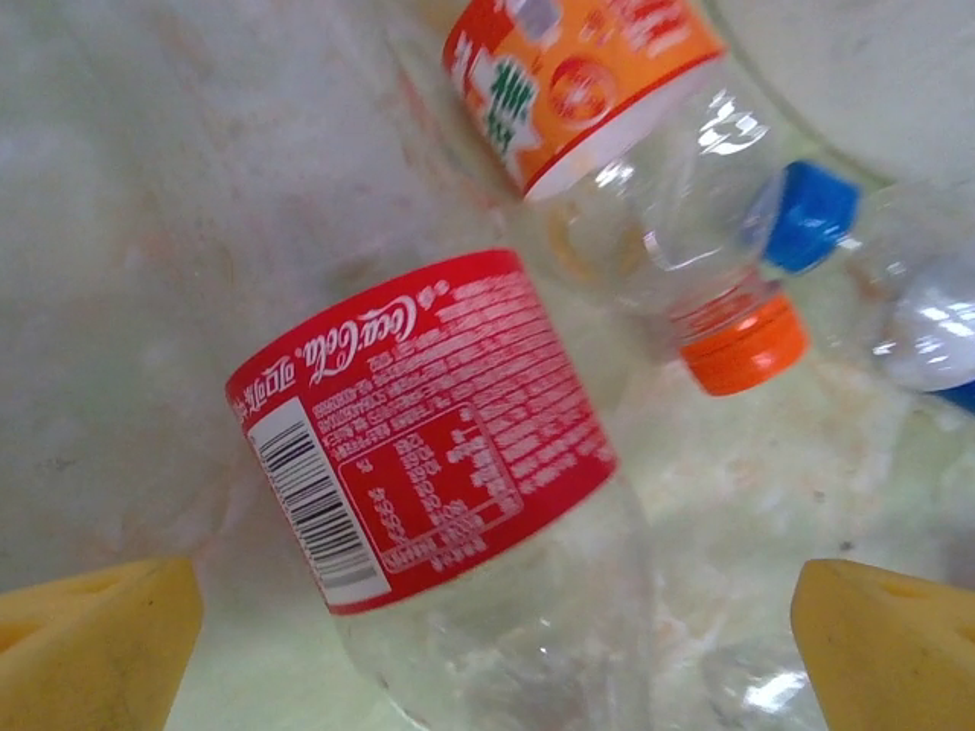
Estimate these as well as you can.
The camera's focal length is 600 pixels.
fingertip plane to the red-labelled bottle located at (425, 434) (cm) = 0.6
EE-frame vertical error the red-labelled bottle located at (425, 434) (cm; count down as positive) = -1.9
the red-labelled bottle located at (425, 434) horizontal offset from tool tip (cm; use signs: + is right) = -1.1
